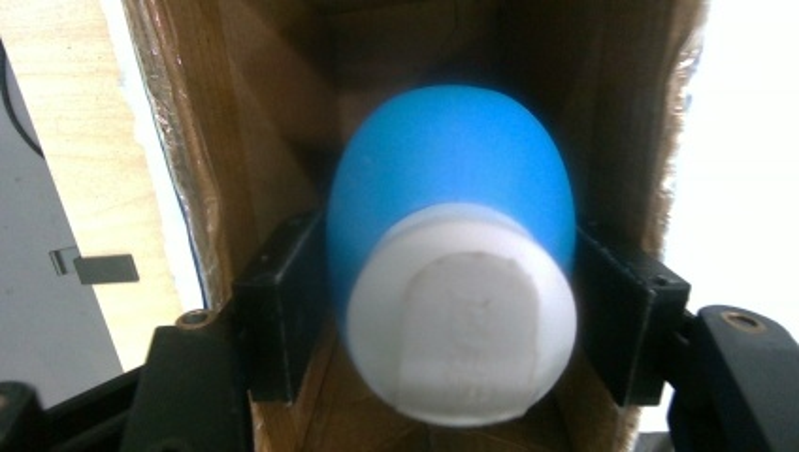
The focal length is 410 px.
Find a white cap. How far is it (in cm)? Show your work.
Location: (462, 324)
Edge pixels: (381, 242), (538, 400)
Span in pixels = √((538 - 381)² + (400 - 242)²) = 223 px
True span ≈ 3.7 cm
Distance from the camera = focal length · true span / span in pixels = 410 · 3.7 / 223 = 6.8 cm
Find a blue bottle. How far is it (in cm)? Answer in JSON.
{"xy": [451, 209], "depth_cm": 7.0}
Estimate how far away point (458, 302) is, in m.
0.065
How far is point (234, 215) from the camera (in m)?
0.079
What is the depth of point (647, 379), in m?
0.074
